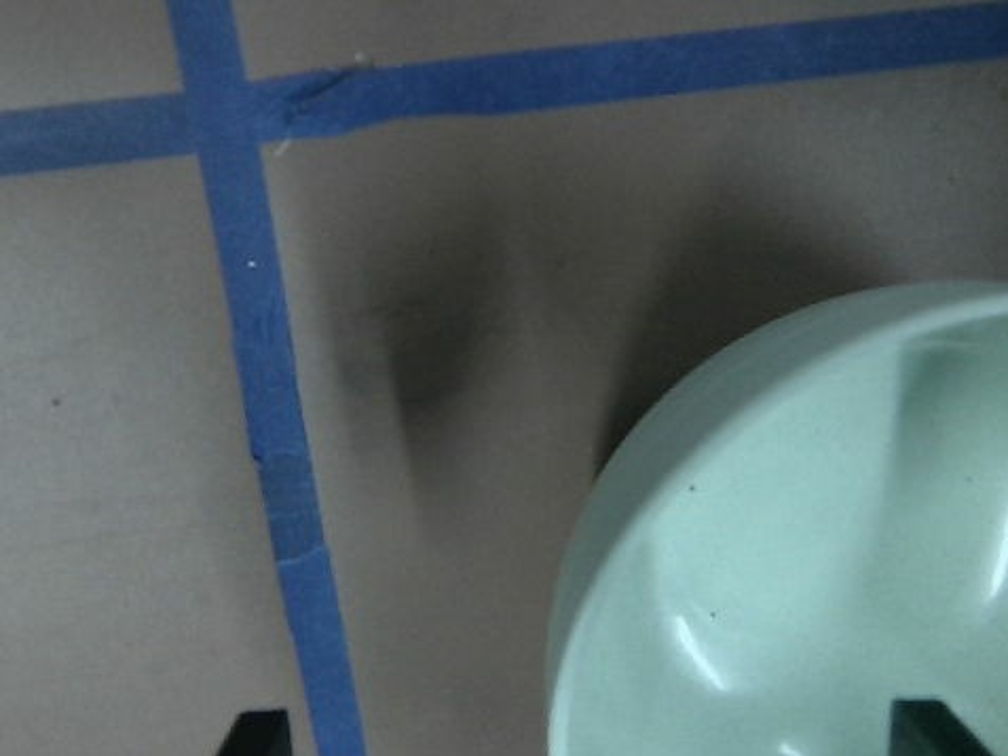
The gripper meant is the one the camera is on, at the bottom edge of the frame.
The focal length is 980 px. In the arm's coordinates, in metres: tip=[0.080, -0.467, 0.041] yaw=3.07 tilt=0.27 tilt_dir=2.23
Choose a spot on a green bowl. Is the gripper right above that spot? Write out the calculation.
Green bowl: pixel (913, 493)
Where the gripper would land: (527, 581)
Error right in the picture ~ 0.080 m
Error up in the picture ~ 0.017 m
Picture right, in the arm's axes = (cos(yaw), sin(yaw)) = (cos(3.07), sin(3.07)) = (-0.997, 0.072)
Picture up, in the arm's axes = (-sin(yaw), cos(yaw)) = (-0.072, -0.997)
Move = error right * picture right + error up * picture up = 0.080 * (-0.997, 0.072) + 0.017 * (-0.072, -0.997) = (-0.081, -0.011) m
Target = tip + move = (0.080, -0.467) + (-0.081, -0.011) = (-0.001, -0.478) m
Distance to move = sqrt((-0.081)**2 + (-0.011)**2) = 0.082 m
Lined up (within 0.02 m)? 0.082 >= 0.02, so no
